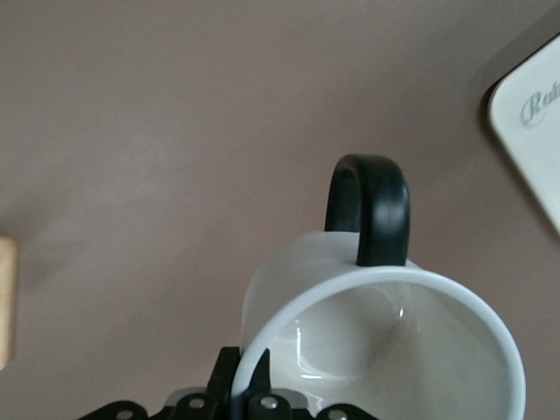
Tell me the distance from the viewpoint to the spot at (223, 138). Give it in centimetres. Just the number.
40.9
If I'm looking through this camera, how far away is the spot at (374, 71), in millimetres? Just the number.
401
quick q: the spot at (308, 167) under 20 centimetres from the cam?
No
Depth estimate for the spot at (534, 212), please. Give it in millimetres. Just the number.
445
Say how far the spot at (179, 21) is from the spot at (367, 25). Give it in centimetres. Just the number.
17.3
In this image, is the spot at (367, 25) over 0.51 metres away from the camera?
No
